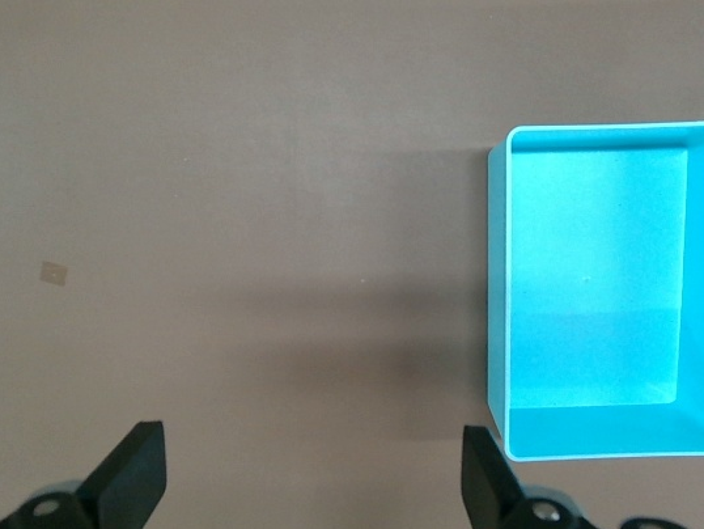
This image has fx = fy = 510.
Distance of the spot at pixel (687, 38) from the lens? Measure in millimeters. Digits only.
538
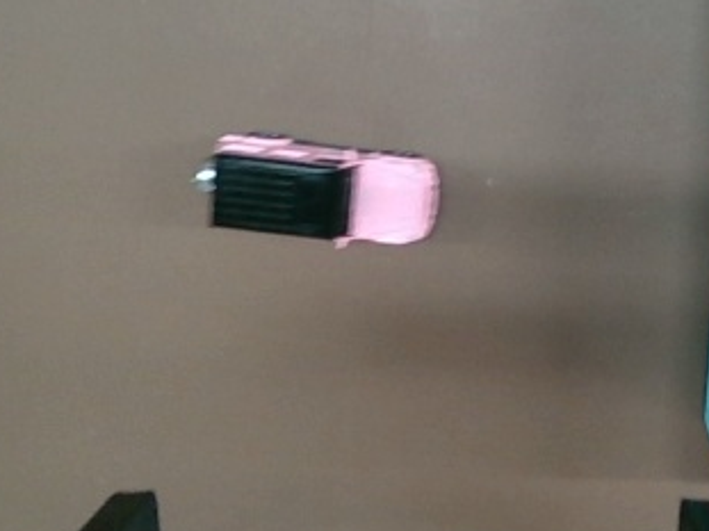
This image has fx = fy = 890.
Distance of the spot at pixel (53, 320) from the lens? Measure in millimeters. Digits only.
589
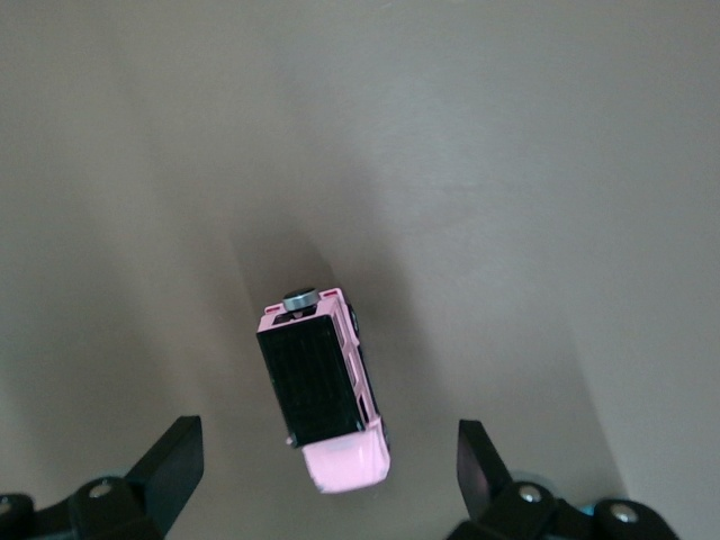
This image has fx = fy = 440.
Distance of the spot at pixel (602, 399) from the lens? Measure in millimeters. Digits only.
285
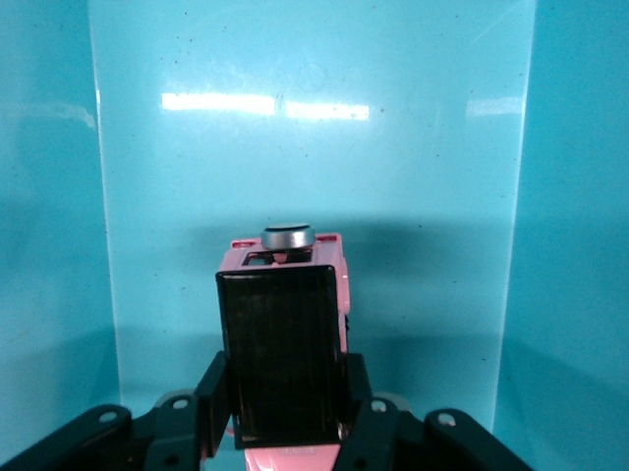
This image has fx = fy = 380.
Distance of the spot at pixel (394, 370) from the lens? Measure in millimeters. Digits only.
216
